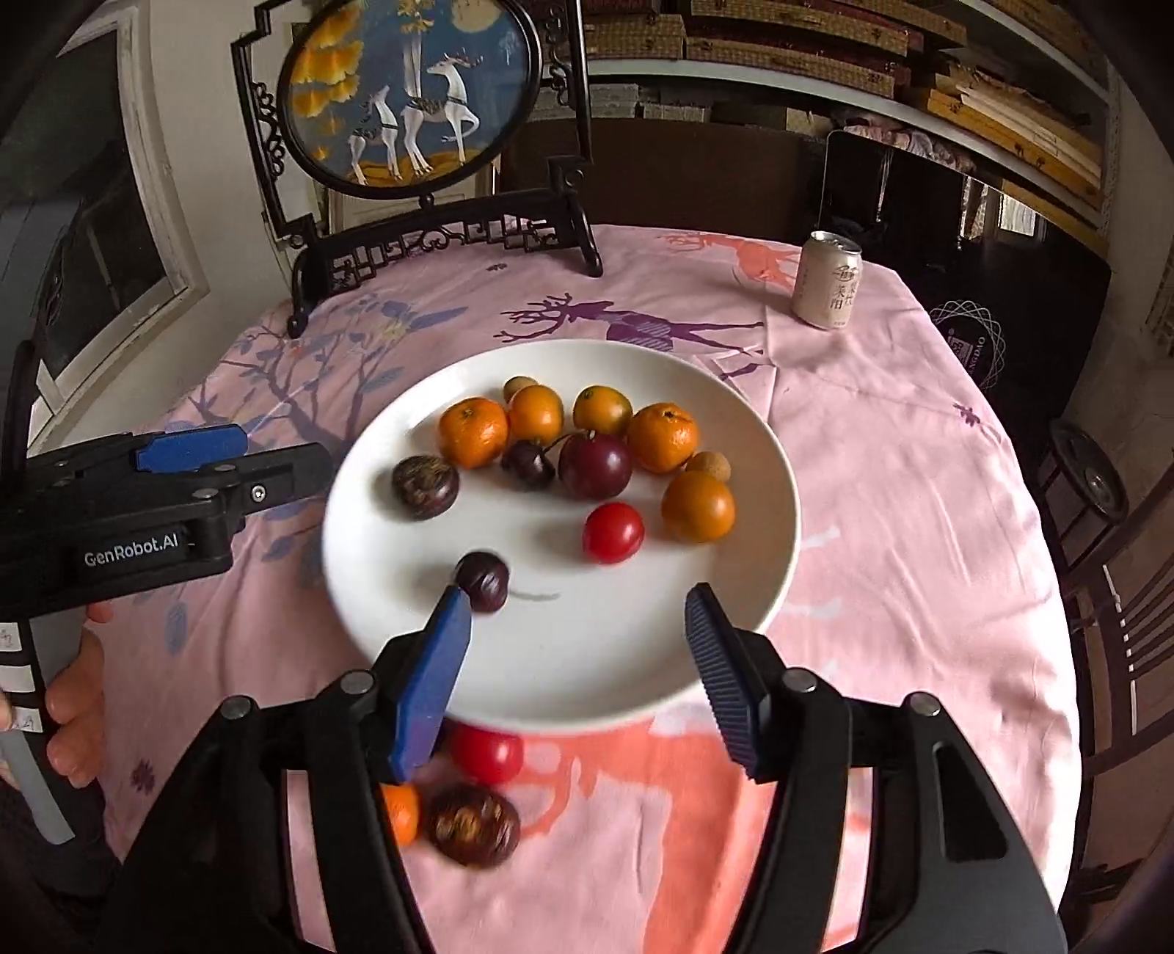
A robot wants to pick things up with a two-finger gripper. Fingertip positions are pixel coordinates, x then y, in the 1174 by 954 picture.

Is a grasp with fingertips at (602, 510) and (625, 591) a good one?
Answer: Yes

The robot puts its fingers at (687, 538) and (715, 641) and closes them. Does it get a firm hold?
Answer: No

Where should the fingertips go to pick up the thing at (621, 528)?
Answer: [[564, 550], [662, 547]]

